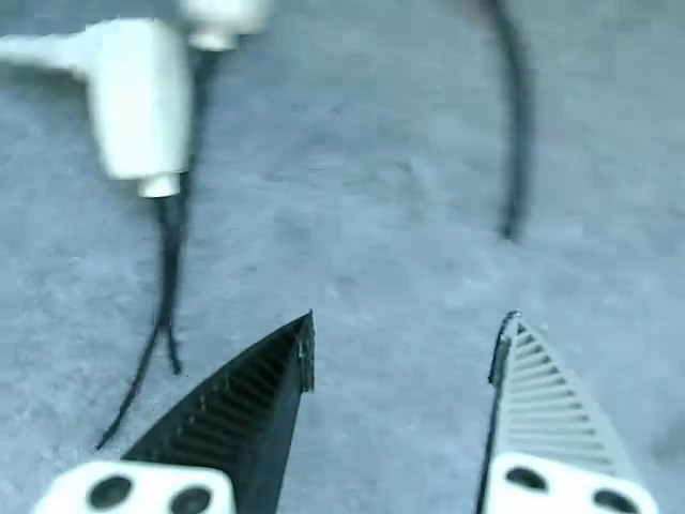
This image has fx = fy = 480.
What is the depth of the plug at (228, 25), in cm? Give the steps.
Physical size ≈ 2.5 cm
Opposite edges: (191, 25), (264, 25)
Size in the image = 264 - 191 = 73 px
Distance from the camera = focal length × physical size / size in the image = 480 × 2.5 / 73 = 16.4 cm
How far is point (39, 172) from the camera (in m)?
0.19
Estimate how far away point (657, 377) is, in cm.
19.1
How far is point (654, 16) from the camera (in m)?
0.15
